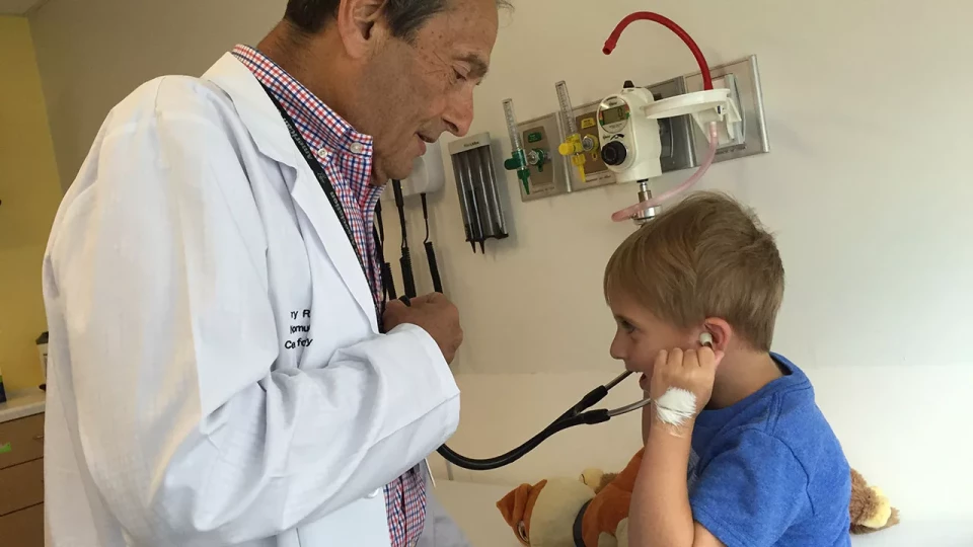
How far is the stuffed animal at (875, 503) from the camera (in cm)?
134.9
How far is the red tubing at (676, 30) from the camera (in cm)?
144.6
